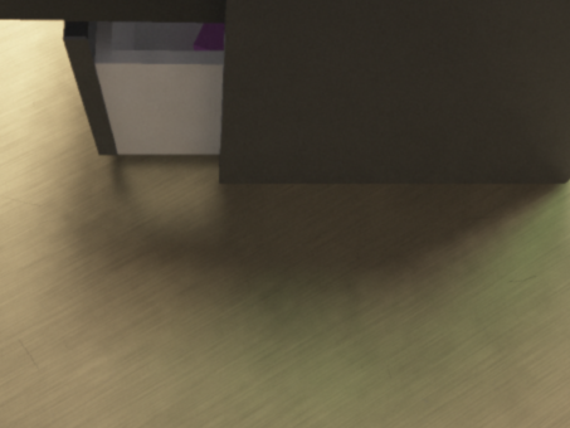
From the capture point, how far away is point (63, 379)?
0.49 metres

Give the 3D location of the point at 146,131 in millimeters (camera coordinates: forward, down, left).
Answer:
(495, -51, 85)

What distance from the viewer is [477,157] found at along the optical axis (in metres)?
0.51

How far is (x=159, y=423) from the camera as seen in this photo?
48.4cm

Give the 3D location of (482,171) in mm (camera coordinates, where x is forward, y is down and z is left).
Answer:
(533, -28, -128)

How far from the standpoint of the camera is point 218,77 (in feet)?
1.42

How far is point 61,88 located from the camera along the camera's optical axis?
0.55 metres

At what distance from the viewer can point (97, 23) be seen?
1.387 feet

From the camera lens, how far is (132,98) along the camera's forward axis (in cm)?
45.4

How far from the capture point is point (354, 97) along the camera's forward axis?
42.5 cm

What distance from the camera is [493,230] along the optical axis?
0.54 m

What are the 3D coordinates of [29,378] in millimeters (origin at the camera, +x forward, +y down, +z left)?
(485, 98, 153)
